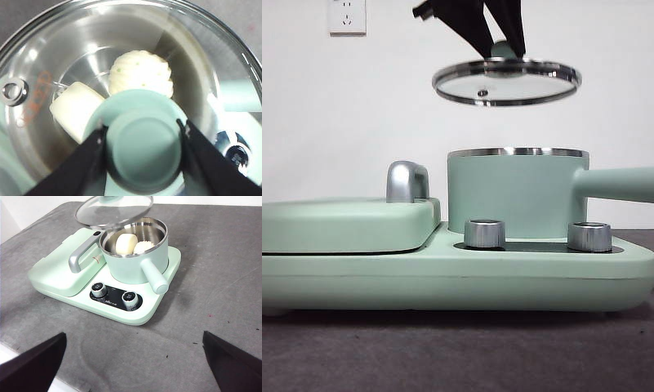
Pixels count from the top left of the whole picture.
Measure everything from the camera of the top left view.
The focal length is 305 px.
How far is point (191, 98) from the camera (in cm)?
23.5
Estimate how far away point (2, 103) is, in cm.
16.5
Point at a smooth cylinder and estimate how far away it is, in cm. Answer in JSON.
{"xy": [75, 107], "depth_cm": 23.8}
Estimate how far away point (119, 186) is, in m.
0.11
